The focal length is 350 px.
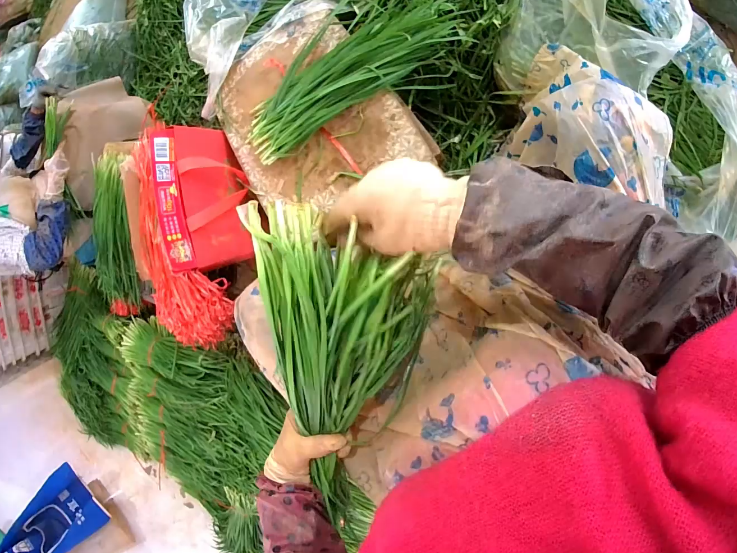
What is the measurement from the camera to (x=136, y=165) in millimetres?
550

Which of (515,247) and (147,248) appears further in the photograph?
(147,248)

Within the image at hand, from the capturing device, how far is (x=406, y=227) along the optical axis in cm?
26.7

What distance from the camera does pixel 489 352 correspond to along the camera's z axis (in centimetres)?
30.2

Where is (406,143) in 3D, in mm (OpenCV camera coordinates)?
(60, -216, 529)

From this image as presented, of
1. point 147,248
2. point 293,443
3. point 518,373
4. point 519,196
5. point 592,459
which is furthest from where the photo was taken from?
point 147,248

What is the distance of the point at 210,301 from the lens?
56.2cm

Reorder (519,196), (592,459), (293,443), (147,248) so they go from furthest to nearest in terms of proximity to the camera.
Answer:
(147,248) → (293,443) → (519,196) → (592,459)

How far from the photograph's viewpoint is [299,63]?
50.7 centimetres

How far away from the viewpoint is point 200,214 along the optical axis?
0.571 m

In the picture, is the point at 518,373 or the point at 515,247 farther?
the point at 518,373

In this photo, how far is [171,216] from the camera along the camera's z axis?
53.5 centimetres

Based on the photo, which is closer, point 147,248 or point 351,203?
point 351,203

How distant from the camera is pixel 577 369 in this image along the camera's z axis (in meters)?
0.241

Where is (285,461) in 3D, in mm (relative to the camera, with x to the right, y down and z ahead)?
(-103, 217, 358)

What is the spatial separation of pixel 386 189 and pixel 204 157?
49.4cm

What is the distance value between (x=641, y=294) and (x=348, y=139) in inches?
20.09

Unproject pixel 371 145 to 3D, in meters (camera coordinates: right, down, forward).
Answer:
(0.002, -0.221, 0.552)

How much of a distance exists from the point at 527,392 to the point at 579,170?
9.53 inches

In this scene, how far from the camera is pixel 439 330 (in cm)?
40.6

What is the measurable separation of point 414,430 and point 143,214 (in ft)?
1.993

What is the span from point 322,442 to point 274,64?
0.644 m

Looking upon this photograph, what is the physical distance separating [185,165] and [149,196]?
93 millimetres
